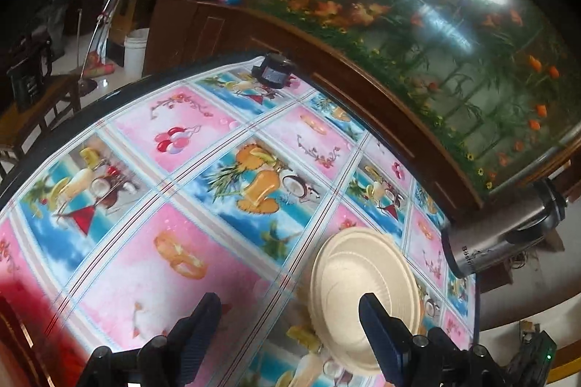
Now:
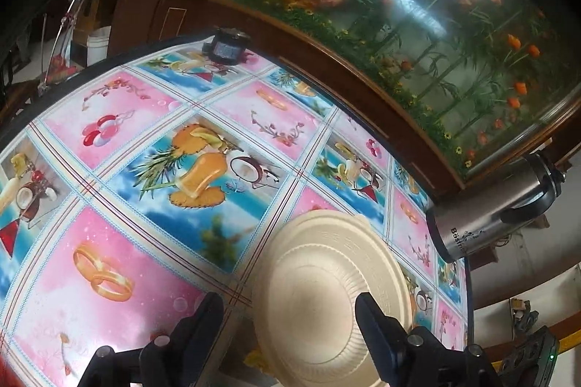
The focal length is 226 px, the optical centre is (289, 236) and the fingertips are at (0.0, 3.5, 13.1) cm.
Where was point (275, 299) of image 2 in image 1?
[315, 290]
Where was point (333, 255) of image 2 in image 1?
[360, 259]
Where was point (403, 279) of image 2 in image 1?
[416, 288]
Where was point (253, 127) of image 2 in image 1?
[299, 150]
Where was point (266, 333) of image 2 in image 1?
[307, 314]
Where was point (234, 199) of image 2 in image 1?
[286, 209]
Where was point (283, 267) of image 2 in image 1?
[324, 267]
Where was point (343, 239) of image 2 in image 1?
[371, 250]
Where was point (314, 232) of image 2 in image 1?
[348, 243]
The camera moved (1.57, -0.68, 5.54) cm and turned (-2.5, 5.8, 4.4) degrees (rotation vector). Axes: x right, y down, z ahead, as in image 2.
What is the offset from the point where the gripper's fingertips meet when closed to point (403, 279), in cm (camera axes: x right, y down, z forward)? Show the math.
Match in image 1: (416, 288)
Lens distortion: too large to triangulate
Depth ~ 18.5 cm
Right of the camera ~ 10.4 cm
Down from the camera ~ 4.0 cm
From the fingertips = (right, down, depth) - fingertips = (10.4, 4.0, 18.5) - (0.0, 3.5, 13.1) = (10.4, 0.5, 5.4) cm
Between the fingers? no
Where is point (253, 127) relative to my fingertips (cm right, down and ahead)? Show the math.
Match in image 1: (299, 150)
Lens distortion: too large to triangulate
Depth ~ 23.2 cm
Right of the camera ~ -4.1 cm
Down from the camera ~ -12.2 cm
From the fingertips = (right, down, depth) - fingertips = (-4.1, -12.2, 23.2) - (0.0, 3.5, 13.1) = (-4.1, -15.7, 10.1) cm
Between the fingers? no
